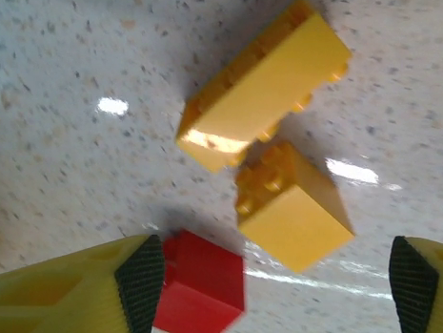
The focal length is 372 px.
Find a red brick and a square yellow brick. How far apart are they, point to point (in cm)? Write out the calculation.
Red brick: pixel (200, 286), depth ≈ 16.3 cm
Square yellow brick: pixel (292, 207), depth ≈ 14.2 cm
Difference across the image ≈ 5.6 cm
Depth difference = 16.3 - 14.2 = 2.1 cm
Total distance = √(difference across the image² + depth difference²) = √(5.6² + 2.1²) = 6.0 cm
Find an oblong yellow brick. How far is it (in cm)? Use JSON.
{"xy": [264, 86], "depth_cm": 11.9}
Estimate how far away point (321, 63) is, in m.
0.116
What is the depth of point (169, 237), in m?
0.185
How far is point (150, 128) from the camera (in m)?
0.157
